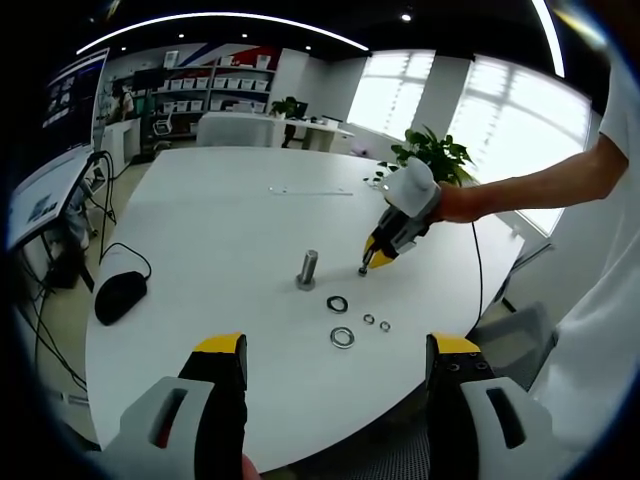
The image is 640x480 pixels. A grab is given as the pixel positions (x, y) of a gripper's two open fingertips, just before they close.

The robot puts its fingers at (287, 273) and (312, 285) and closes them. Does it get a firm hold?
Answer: No

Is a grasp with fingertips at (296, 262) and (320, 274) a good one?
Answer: Yes

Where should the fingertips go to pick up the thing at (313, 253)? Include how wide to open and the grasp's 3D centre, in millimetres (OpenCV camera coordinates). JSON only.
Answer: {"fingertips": [[292, 260], [325, 276]], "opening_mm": 59, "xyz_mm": [-37, 37, 331]}

